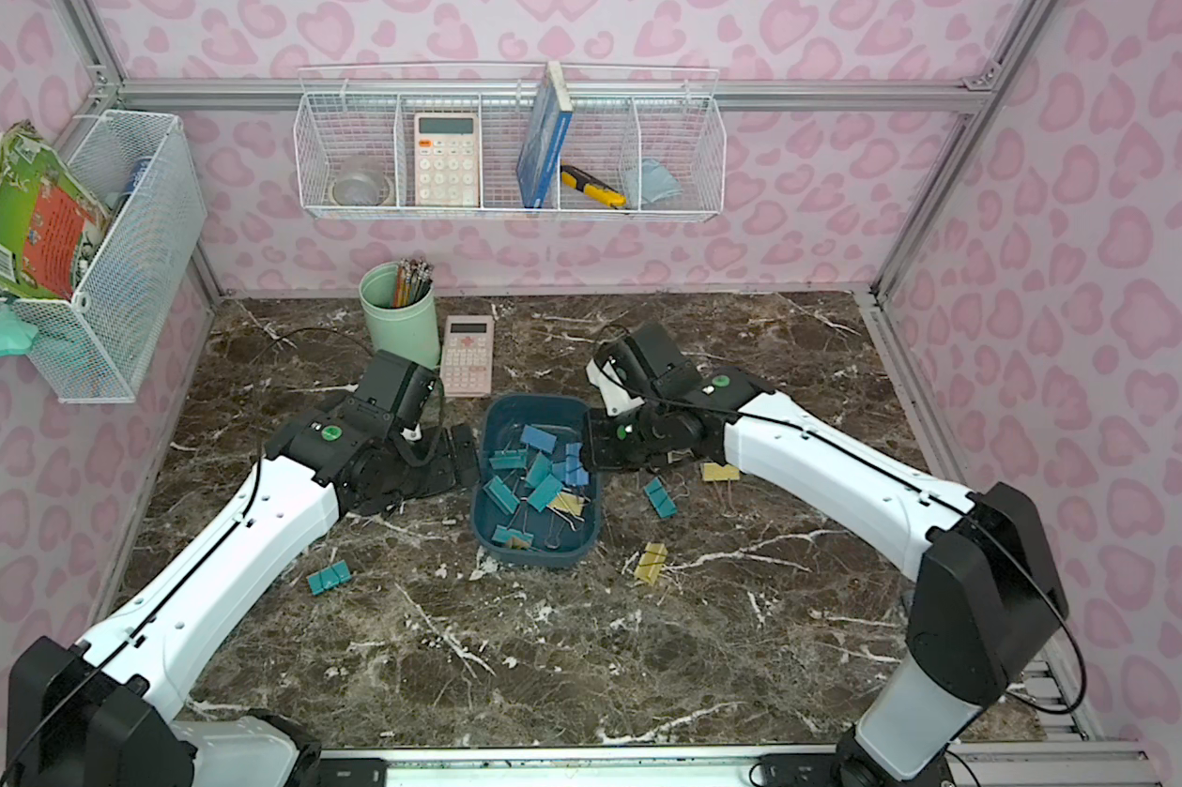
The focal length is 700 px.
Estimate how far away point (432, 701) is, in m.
0.815
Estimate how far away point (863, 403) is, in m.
1.083
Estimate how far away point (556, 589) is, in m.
0.897
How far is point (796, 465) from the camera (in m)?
0.551
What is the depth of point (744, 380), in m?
0.628
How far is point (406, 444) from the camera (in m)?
0.678
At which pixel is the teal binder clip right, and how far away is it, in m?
(665, 504), 0.959 m
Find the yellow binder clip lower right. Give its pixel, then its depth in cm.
(654, 553), 91.4 cm
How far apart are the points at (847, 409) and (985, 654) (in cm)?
66.7
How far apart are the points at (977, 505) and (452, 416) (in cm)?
71.9
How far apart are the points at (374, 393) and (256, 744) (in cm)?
33.1
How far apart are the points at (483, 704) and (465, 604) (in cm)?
11.9
